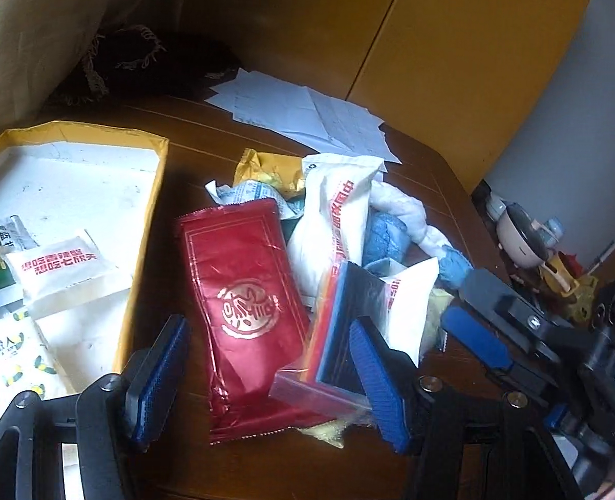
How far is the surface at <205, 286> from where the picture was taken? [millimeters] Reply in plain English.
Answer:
The surface at <205, 286> lies at roughly 193 millimeters from the camera.
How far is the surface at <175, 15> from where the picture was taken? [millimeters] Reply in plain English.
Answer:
The surface at <175, 15> lies at roughly 458 millimeters from the camera.
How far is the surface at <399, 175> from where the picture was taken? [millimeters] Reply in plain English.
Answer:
The surface at <399, 175> lies at roughly 494 millimeters from the camera.
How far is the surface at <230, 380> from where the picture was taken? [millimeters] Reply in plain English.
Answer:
The surface at <230, 380> lies at roughly 167 millimeters from the camera.
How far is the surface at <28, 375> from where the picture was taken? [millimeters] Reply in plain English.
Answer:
The surface at <28, 375> lies at roughly 98 millimeters from the camera.
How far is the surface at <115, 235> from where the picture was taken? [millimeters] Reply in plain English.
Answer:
The surface at <115, 235> lies at roughly 212 millimeters from the camera.
